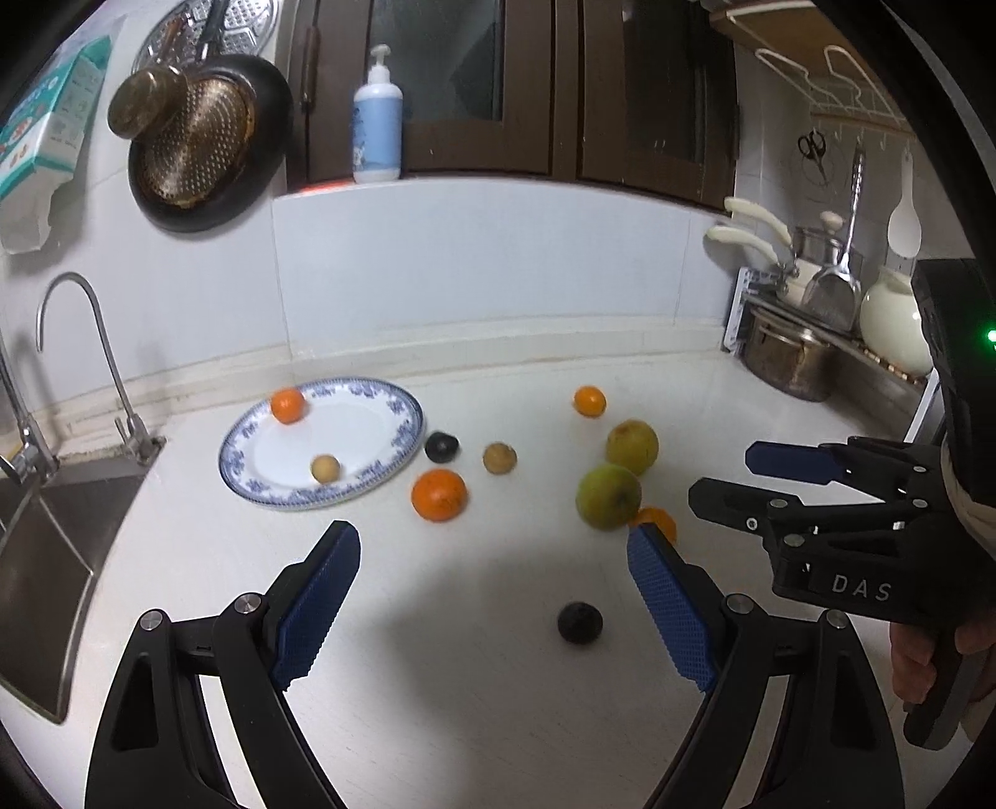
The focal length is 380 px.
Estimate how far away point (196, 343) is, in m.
0.39
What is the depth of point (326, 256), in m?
0.39
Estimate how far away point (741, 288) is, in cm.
54.1
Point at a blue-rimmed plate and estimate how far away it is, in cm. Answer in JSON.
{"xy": [368, 422], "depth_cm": 39.1}
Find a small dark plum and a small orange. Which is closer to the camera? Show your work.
Small dark plum: at (579, 621), depth ≈ 19.4 cm
Small orange: at (441, 490), depth ≈ 27.2 cm
Compare the depths: 19.4 < 27.2
Closer to the camera: small dark plum
